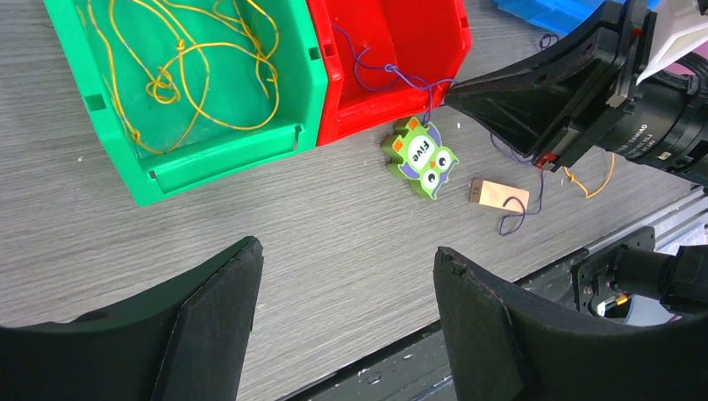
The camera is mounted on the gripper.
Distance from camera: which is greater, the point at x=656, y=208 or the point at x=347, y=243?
My answer is the point at x=656, y=208.
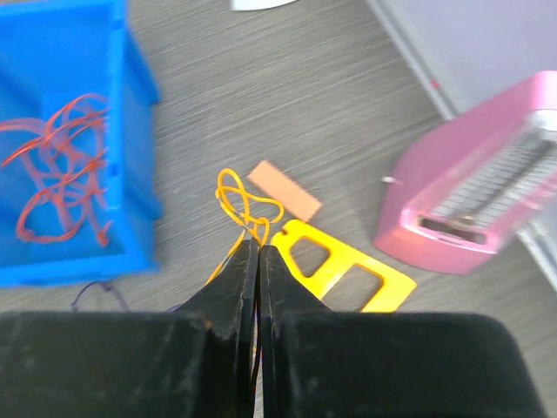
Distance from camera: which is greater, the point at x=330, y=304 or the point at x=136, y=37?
My answer is the point at x=136, y=37.
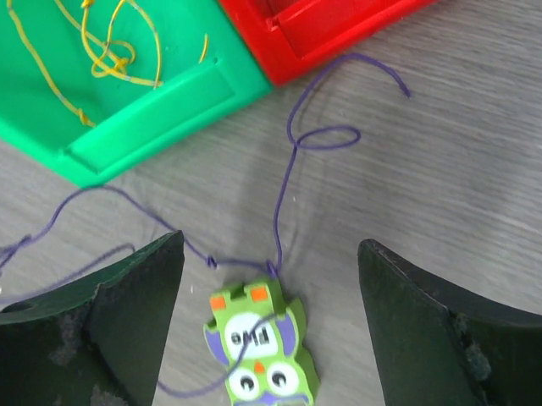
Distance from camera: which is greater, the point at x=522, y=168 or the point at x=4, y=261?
My answer is the point at x=4, y=261.
